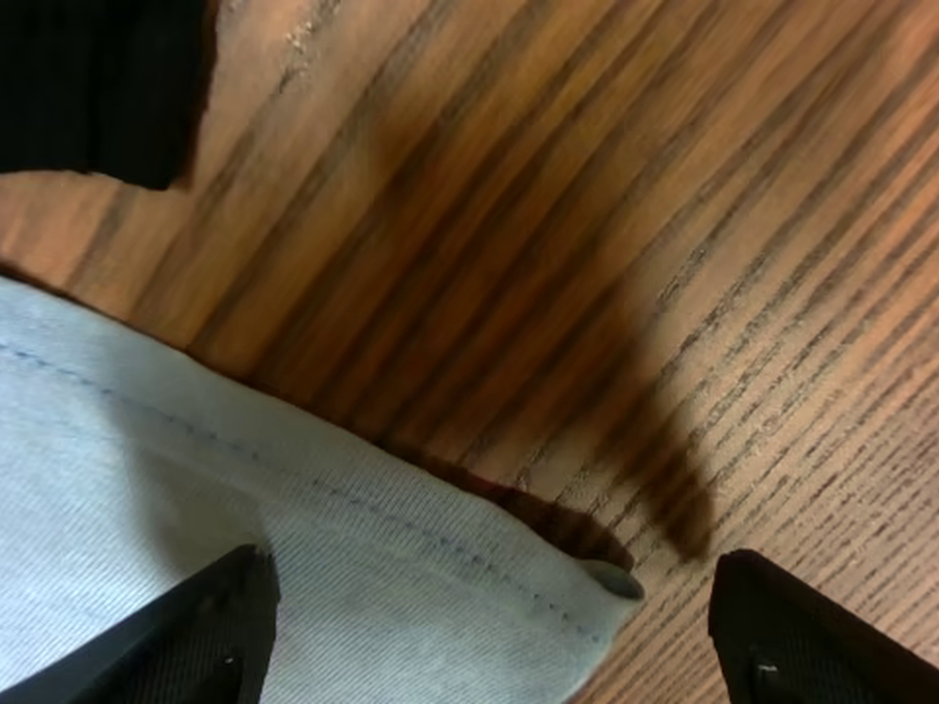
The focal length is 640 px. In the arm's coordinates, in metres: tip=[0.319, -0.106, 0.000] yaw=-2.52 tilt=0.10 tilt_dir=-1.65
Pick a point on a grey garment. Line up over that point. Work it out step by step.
Grey garment: pixel (83, 462)
Going straight down, the gripper lands at: (490, 561)
Gap right in the image ~ -0.058 m
Gap up in the image ~ 0.018 m
Image right, in the arm's axes = (cos(yaw), sin(yaw)) = (cos(-2.52), sin(-2.52)) = (-0.813, -0.582)
Image up, in the arm's axes = (-sin(yaw), cos(yaw)) = (0.582, -0.813)
Move = gap right * image right + gap up * image up = -0.058 * (-0.813, -0.582) + 0.018 * (0.582, -0.813) = (0.058, 0.019) m
Goal = tip + move = (0.319, -0.106) + (0.058, 0.019) = (0.377, -0.087) m
Distance to move = sqrt(0.058**2 + 0.019**2) = 0.061 m
Lined up to begin with (within 0.02 m)? 0.061 >= 0.02, so no
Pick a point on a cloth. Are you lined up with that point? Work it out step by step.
Cloth: pixel (26, 85)
Going straight down, the gripper lands at: (490, 561)
Gap right in the image ~ -0.049 m
Gap up in the image ~ 0.069 m
Image right, in the arm's axes = (cos(yaw), sin(yaw)) = (cos(-2.52), sin(-2.52)) = (-0.813, -0.582)
Image up, in the arm's axes = (-sin(yaw), cos(yaw)) = (0.582, -0.813)
Move = gap right * image right + gap up * image up = -0.049 * (-0.813, -0.582) + 0.069 * (0.582, -0.813) = (0.080, -0.028) m
Goal = tip + move = (0.319, -0.106) + (0.080, -0.028) = (0.399, -0.134) m
Distance to move = sqrt(0.080**2 + (-0.028)**2) = 0.085 m
Lined up (within 0.02 m)? 0.085 >= 0.02, so no
